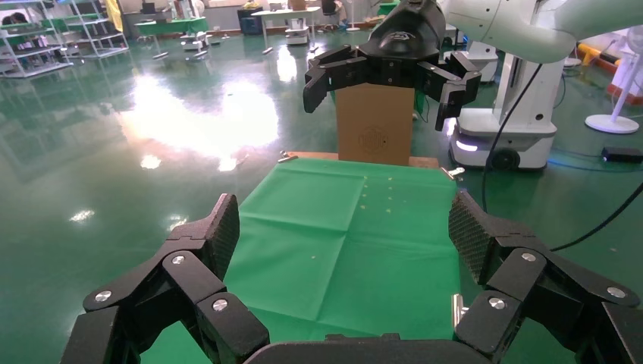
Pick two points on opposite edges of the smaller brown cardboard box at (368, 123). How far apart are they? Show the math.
Actual size: about 39.7 cm
Edge pixels: (336, 121), (412, 126)
Apparent size = sqrt((412 - 336)^2 + (126 - 121)^2) = 76 px
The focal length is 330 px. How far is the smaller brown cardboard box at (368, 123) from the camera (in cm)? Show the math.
Depth = focal length * actual size / apparent size = 330 * 39.7 / 76 = 172.4 cm
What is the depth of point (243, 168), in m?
2.460
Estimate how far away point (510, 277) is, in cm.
9.5
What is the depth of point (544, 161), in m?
2.190
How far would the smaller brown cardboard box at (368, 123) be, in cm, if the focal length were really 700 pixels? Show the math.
Depth = focal length * actual size / apparent size = 700 * 39.7 / 76 = 365.7 cm
